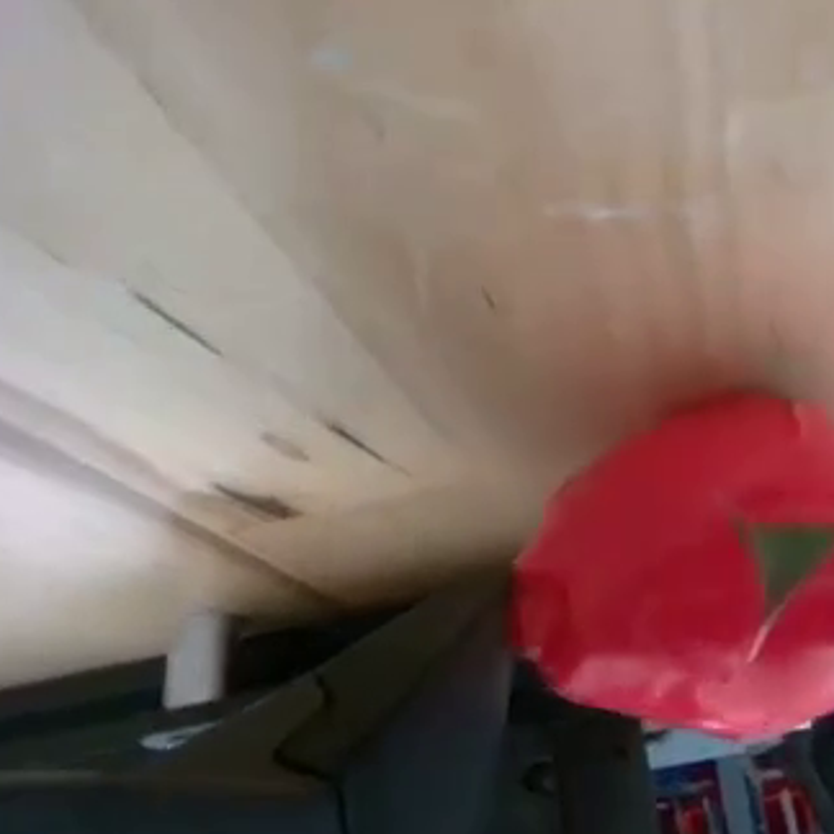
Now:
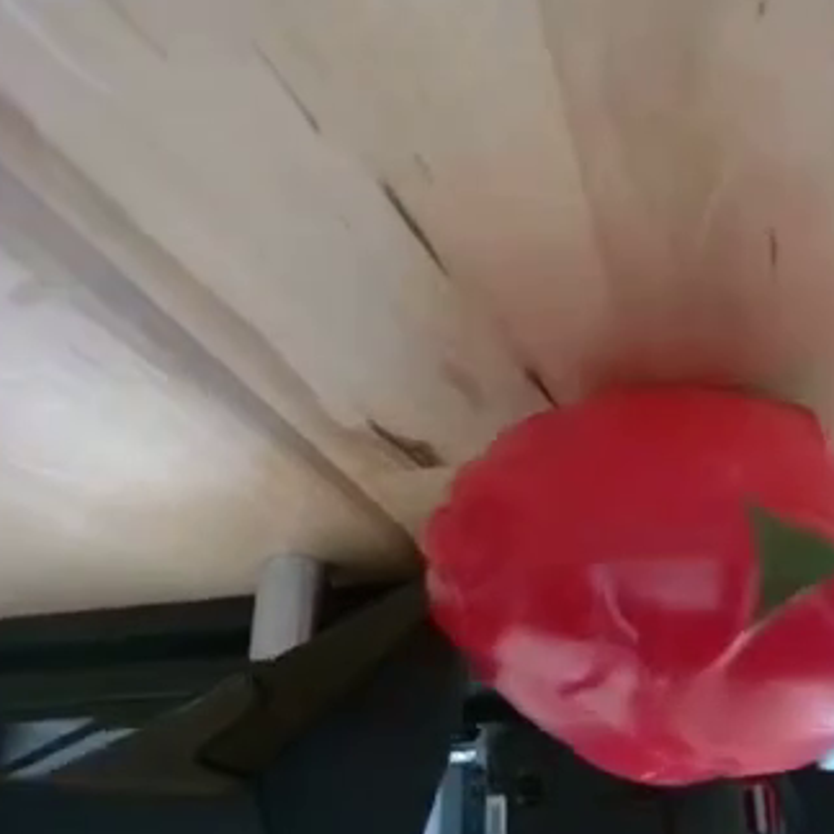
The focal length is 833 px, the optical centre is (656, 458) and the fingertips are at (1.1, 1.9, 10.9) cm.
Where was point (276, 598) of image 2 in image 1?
[189, 654]
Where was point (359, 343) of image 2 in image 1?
[175, 419]
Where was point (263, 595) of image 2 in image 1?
[176, 653]
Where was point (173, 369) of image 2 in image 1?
[21, 461]
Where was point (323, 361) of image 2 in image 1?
[148, 436]
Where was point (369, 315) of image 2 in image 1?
[172, 395]
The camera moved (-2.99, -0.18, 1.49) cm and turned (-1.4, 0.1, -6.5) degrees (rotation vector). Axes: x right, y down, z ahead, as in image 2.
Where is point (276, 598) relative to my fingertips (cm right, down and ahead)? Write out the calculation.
Match in image 1: (189, 654)
Lens distortion: small
Without the rotation = (189, 654) rotated by (1.4, -0.1, 6.5) degrees = (171, 579)
Parallax in x = 171 − 276 = -105 px
Pixels from centre = 171 − 656 = -485 px
Depth = (focal length × move right − pixels from centre × move ahead) ÷ parallax = (833 × (-2.99) − (-485) × 1.49) ÷ (-105) = (-2490.67 − (-722.65)) ÷ (-105) = -1768.02 ÷ (-105) = 16.8 cm
Right of the camera = (x − centre x) × depth ÷ focal length = (276 − 656) × 16.8 ÷ 833 = -7.7 cm
Down from the camera = (y − centre y) × depth ÷ focal length = (598 − 458) × 16.8 ÷ 833 = 2.8 cm
Offset = (right, down, depth) − fingertips = (-7.7, 2.8, 16.8) − (1.1, 1.9, 10.9) = (-8.8, 0.9, 5.9) cm
Between the fingers? no
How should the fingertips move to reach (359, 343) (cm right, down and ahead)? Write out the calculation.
Match in image 1: (175, 419)
Lens distortion: small
Without the rotation = (175, 419) rotated by (1.4, -0.1, 6.5) degrees = (181, 344)
Parallax in x = 181 − 359 = -178 px
Pixels from centre = 181 − 656 = -475 px
Depth = (focal length × move right − pixels from centre × move ahead) ÷ parallax = (833 × (-2.99) − (-475) × 1.49) ÷ (-178) = (-2490.67 − (-707.75)) ÷ (-178) = -1782.92 ÷ (-178) = 10.0 cm
Right of the camera = (x − centre x) × depth ÷ focal length = (359 − 656) × 10.0 ÷ 833 = -3.6 cm
Down from the camera = (y − centre y) × depth ÷ focal length = (343 − 458) × 10.0 ÷ 833 = -1.4 cm
Offset = (right, down, depth) − fingertips = (-3.6, -1.4, 10.0) − (1.1, 1.9, 10.9) = (-4.7, -3.3, -0.9) cm
Between the fingers? no
